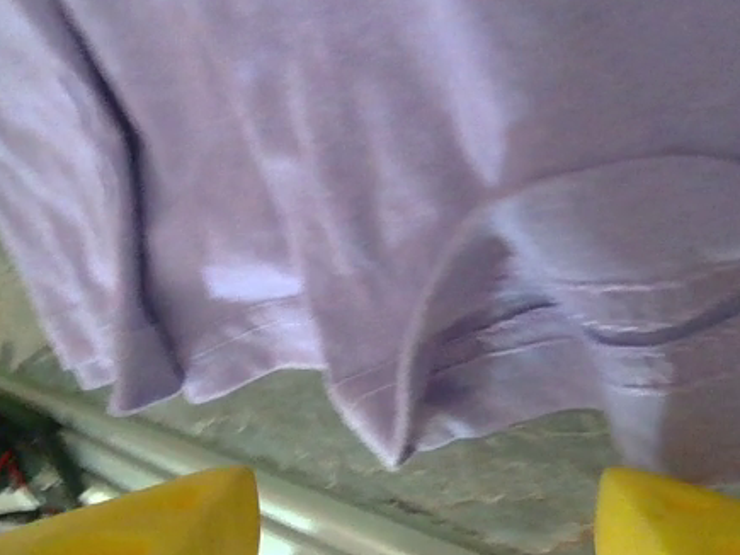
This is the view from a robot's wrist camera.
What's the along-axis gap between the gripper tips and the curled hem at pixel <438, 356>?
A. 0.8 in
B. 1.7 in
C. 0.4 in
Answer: B.
